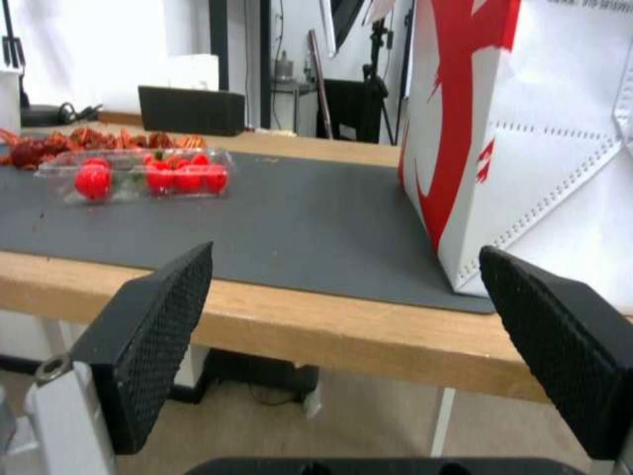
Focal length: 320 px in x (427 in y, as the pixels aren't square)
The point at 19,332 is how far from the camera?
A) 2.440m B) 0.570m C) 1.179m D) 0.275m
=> C
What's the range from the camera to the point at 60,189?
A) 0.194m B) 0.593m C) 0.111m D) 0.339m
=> D
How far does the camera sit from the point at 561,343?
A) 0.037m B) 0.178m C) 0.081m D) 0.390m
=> C
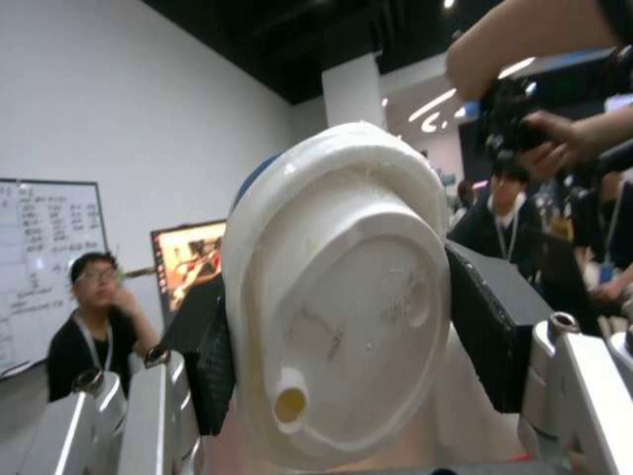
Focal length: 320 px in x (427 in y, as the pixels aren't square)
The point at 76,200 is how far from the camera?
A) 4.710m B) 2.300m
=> B
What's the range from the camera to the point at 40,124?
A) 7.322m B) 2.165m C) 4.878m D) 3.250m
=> B
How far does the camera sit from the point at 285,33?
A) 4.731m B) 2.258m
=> A
